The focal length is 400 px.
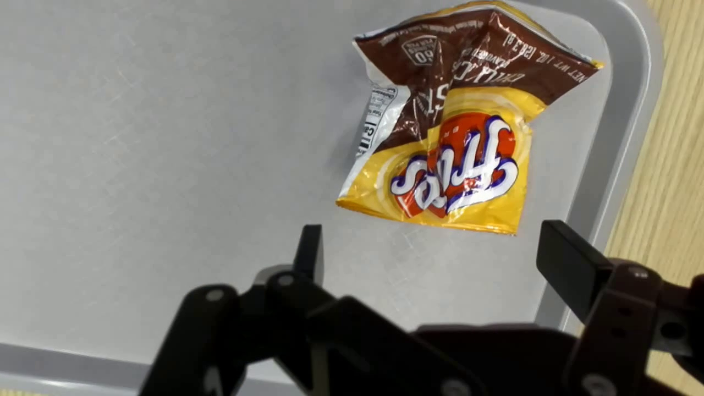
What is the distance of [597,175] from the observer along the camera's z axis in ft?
0.799

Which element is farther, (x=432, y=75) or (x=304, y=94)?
(x=304, y=94)

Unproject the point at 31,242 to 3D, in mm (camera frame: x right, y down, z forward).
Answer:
(-198, 30, 245)

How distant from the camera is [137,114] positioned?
0.759ft

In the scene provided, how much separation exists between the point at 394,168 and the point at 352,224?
0.179 ft

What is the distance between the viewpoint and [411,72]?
0.640 feet

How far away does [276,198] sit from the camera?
246mm

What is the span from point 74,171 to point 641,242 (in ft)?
1.178

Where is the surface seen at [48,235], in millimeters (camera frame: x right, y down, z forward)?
(-187, 25, 245)

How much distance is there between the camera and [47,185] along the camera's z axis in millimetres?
238

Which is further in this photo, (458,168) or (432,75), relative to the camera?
(458,168)

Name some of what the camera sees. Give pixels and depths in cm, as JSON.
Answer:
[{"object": "grey tray", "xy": [193, 165], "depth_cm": 23.9}]

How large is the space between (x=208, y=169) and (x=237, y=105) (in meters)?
0.042

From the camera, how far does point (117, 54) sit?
22.4 cm

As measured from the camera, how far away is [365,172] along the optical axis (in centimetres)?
21.5

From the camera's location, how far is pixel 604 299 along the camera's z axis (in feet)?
0.306

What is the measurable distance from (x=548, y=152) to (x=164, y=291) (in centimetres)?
25.6

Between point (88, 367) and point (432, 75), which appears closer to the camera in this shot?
point (432, 75)
